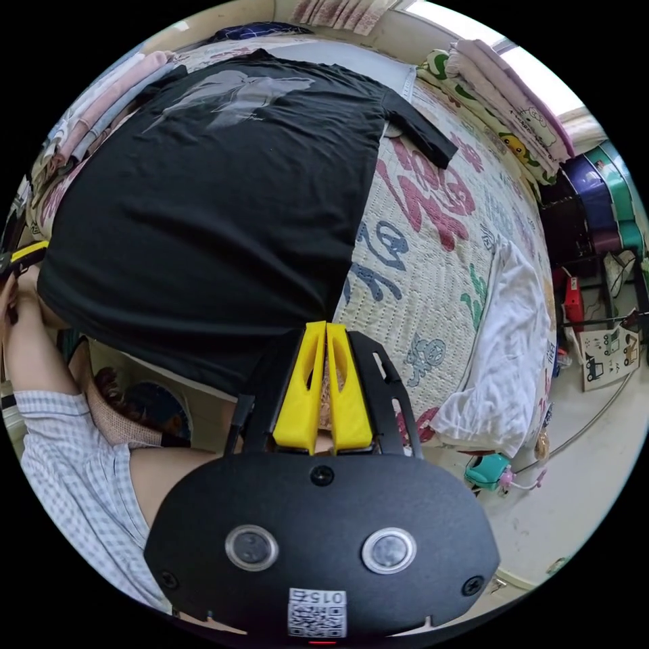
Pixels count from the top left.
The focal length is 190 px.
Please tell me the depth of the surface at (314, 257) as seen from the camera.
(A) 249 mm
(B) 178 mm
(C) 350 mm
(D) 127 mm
A
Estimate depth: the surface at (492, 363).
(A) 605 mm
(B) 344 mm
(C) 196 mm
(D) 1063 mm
B
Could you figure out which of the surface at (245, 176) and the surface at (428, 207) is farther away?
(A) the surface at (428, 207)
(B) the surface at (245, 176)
A
